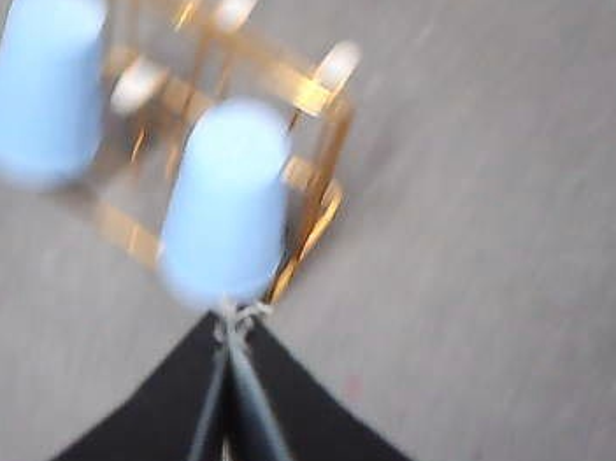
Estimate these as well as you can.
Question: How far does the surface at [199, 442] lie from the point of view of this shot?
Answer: 9.2 cm or so.

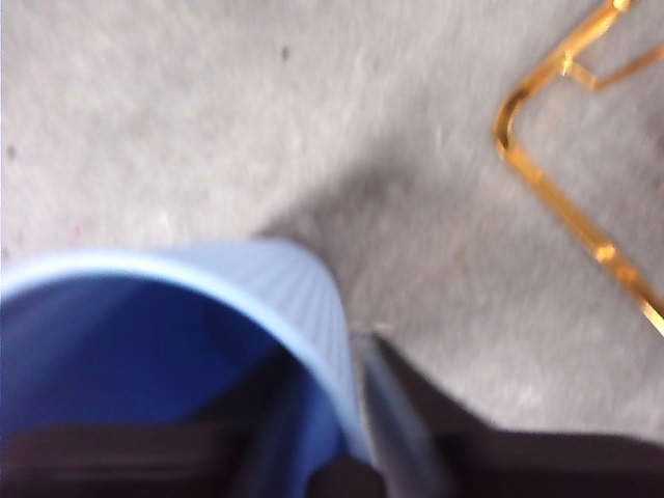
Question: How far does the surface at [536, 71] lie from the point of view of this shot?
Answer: 15.9 cm or so.

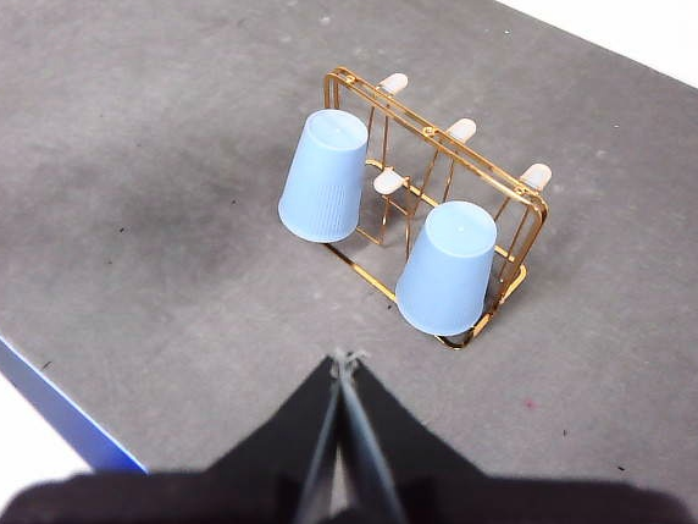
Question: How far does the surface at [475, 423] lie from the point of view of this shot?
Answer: 49.5 cm or so.

